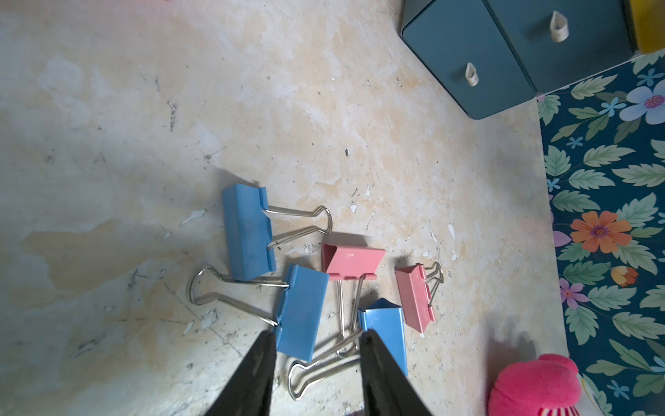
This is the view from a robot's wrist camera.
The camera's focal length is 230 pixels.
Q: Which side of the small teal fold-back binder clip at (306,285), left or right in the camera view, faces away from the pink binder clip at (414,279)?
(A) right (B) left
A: B
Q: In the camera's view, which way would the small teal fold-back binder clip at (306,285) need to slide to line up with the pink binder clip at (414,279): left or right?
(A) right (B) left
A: A
